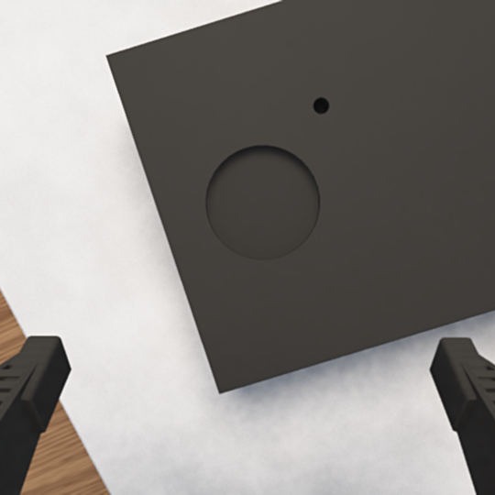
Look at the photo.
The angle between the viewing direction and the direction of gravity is 7°.
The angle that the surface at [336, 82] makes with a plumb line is 90°.
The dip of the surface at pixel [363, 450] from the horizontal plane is 0°.
